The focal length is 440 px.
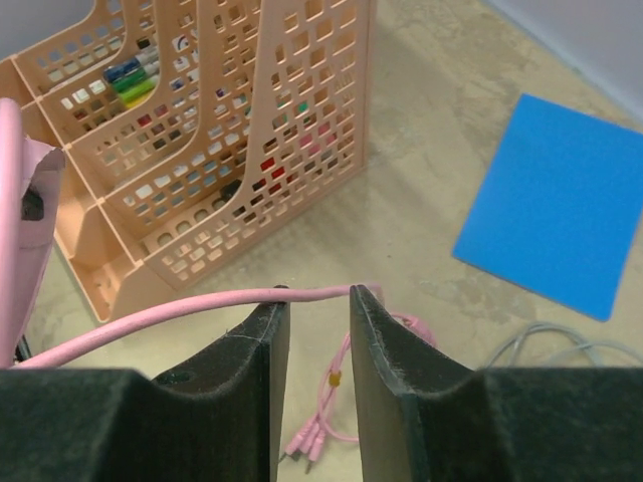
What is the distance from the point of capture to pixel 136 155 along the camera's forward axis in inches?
19.44

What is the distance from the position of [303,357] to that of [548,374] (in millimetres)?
401

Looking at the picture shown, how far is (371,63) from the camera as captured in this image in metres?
0.37

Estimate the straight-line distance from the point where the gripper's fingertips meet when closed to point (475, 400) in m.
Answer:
0.11

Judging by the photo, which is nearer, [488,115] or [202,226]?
[202,226]

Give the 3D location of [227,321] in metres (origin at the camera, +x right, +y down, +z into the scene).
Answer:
(-0.095, 0.082, 0.441)

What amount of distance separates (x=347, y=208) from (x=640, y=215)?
306 mm

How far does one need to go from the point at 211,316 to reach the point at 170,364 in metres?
0.06

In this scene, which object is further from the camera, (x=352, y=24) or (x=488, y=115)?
(x=488, y=115)

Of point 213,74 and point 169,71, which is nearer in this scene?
point 213,74

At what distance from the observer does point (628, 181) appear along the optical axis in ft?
1.51

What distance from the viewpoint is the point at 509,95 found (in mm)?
538

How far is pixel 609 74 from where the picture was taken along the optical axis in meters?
0.53

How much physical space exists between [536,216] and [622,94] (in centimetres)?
21.9

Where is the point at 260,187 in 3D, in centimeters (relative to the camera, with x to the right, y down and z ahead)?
(-6.1, -5.4, 44.3)

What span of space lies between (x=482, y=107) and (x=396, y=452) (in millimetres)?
543

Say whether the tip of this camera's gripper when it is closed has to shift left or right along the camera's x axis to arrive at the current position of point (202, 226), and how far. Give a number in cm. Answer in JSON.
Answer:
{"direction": "left", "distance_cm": 10.6}

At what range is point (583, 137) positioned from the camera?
1.596 ft

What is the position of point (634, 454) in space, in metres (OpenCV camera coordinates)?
(0.022, 0.015, 0.030)

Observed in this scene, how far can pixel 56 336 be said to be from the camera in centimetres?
44.6

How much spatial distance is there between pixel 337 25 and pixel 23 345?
0.43 m

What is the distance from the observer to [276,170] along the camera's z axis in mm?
416

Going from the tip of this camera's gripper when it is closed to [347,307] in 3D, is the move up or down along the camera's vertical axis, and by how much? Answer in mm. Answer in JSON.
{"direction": "down", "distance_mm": 50}

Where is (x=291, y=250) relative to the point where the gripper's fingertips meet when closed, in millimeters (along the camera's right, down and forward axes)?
(-31, -7, 319)

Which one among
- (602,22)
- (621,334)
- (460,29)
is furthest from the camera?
(460,29)

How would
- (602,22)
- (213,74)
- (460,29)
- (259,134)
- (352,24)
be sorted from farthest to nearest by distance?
(460,29)
(602,22)
(213,74)
(259,134)
(352,24)

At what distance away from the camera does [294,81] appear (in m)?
0.33
